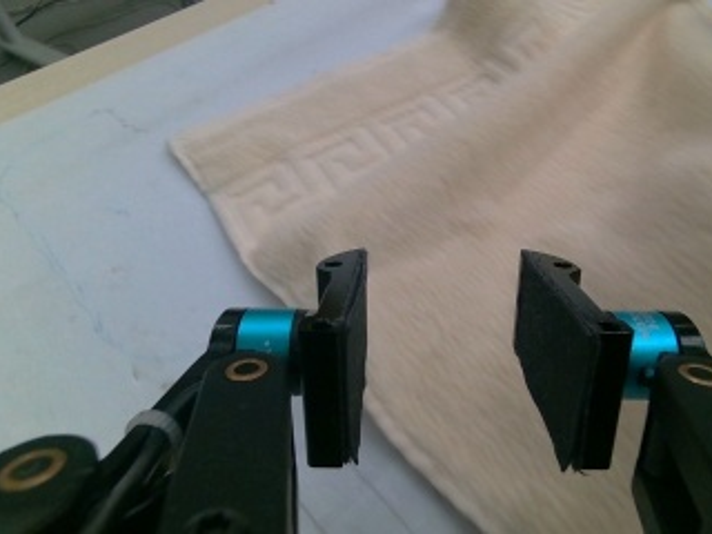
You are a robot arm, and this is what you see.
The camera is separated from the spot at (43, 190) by 25.3 centimetres.
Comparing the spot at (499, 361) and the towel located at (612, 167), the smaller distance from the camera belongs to the spot at (499, 361).
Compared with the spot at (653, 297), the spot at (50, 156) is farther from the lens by 8.4 centimetres.
